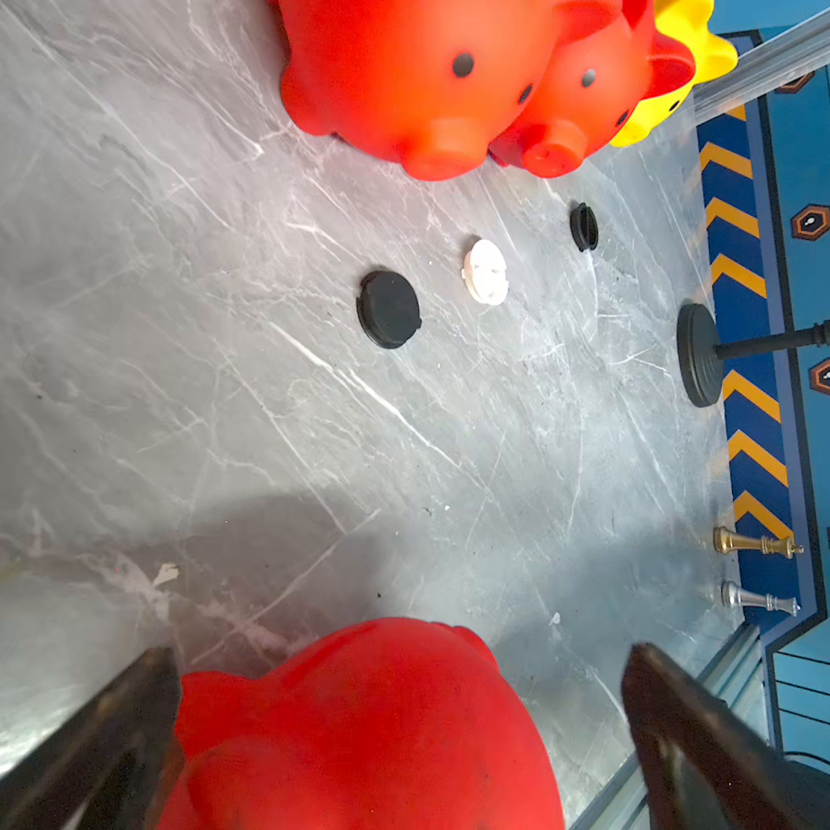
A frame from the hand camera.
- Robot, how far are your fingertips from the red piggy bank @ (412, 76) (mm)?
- I estimate 164 mm.
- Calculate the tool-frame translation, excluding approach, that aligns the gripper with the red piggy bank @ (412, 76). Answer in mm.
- The gripper should go 3 mm to the right and 110 mm up.
